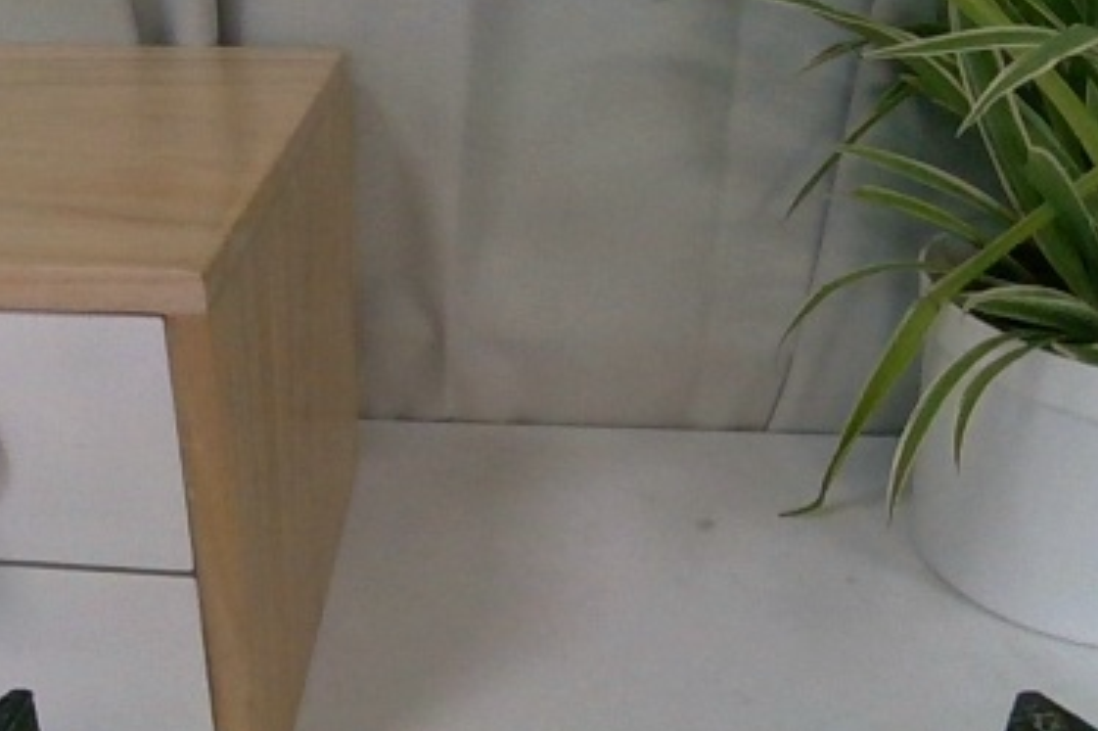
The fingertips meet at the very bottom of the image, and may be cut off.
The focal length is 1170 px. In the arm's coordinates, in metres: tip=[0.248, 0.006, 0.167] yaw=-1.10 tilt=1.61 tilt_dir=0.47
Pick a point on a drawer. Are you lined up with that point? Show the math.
Drawer: pixel (63, 430)
Going straight down, the gripper lands: below the picture
Offset right in the picture ≈ -0.100 m
Offset up in the picture ≈ 0.199 m
Picture right, in the arm's axes = (cos(yaw), sin(yaw)) = (cos(-1.10), sin(-1.10)) = (0.454, -0.891)
Picture up, in the arm's axes = (-sin(yaw), cos(yaw)) = (0.891, 0.454)
Move = offset right × picture right + offset up × picture up = -0.100 × (0.454, -0.891) + 0.199 × (0.891, 0.454) = (0.132, 0.179) m
Target = tip + move = (0.248, 0.006) + (0.132, 0.179) = (0.380, 0.185) m
Length of the move = √(0.132² + 0.179²) = 0.222 m
Lined up (within 0.02 m)? 0.222 ≥ 0.02, so no
